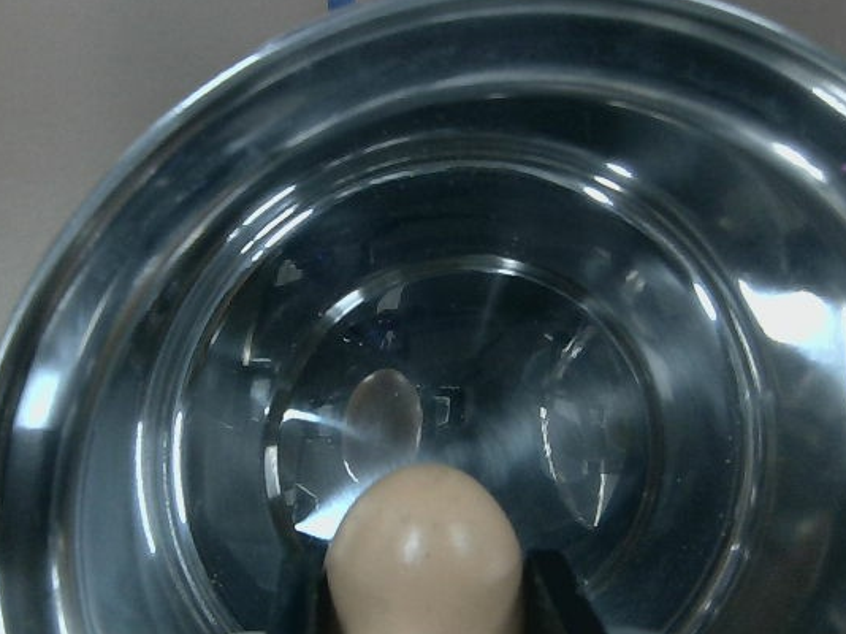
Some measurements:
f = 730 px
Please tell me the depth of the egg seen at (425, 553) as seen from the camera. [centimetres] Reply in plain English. In this image, the depth of the egg seen at (425, 553) is roughly 13.4 centimeters.
